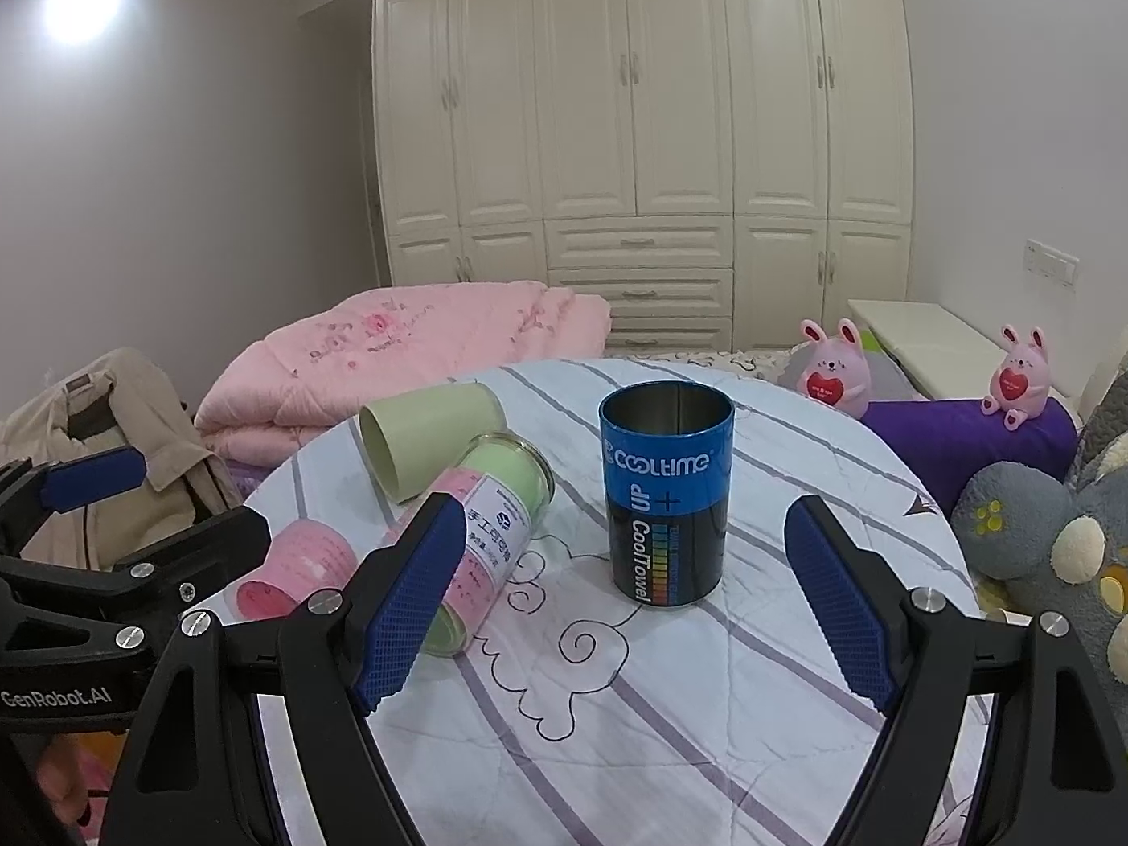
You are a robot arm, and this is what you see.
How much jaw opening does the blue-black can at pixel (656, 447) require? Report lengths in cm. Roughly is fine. about 6 cm
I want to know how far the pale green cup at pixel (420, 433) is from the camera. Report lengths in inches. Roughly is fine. about 13 in
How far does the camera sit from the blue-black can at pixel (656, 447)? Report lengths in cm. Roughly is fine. about 21 cm
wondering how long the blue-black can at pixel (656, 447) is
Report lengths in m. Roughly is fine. about 0.12 m
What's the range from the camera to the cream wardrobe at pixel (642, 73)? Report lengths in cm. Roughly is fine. about 173 cm
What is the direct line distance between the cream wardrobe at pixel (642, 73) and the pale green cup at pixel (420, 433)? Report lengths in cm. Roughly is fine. about 188 cm
